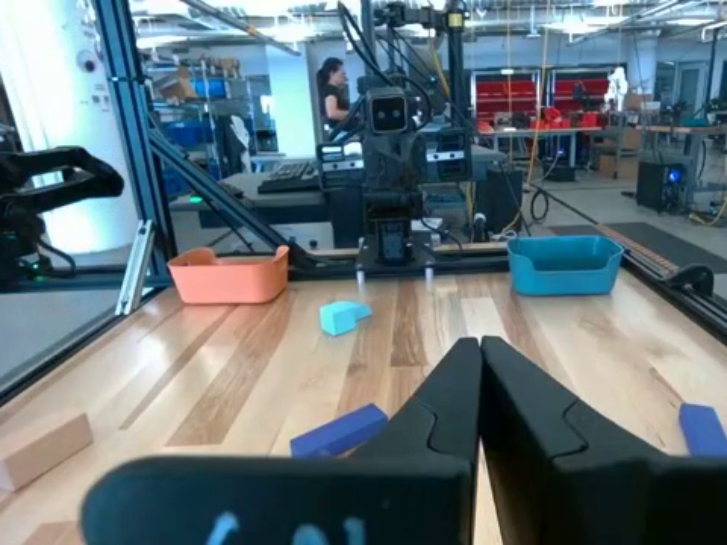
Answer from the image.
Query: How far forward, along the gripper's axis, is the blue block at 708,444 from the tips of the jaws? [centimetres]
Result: 19.6 cm.
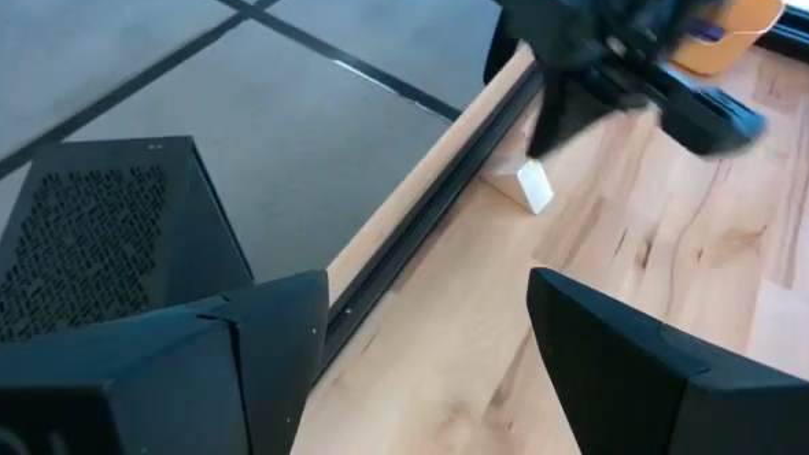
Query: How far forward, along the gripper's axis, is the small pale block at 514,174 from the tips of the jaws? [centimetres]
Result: 26.3 cm.
